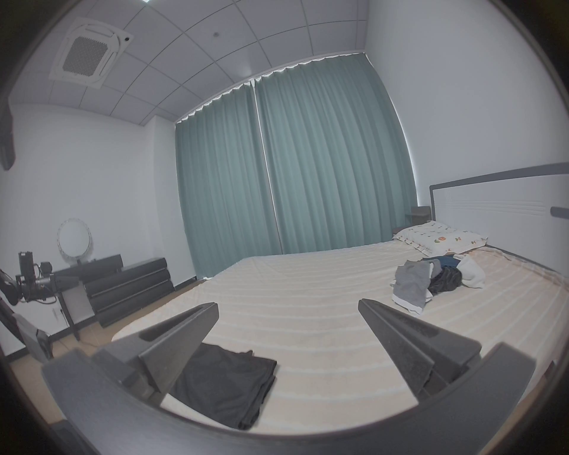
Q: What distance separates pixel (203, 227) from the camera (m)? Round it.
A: It's about 2.21 metres away.
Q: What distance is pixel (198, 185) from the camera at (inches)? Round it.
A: It's 85 inches away.
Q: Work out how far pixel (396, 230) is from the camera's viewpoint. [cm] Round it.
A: Roughly 150 centimetres.
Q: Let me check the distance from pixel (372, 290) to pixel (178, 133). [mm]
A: approx 3462 millimetres
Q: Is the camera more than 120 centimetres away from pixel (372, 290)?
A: no
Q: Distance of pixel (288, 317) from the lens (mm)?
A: Its depth is about 555 millimetres.
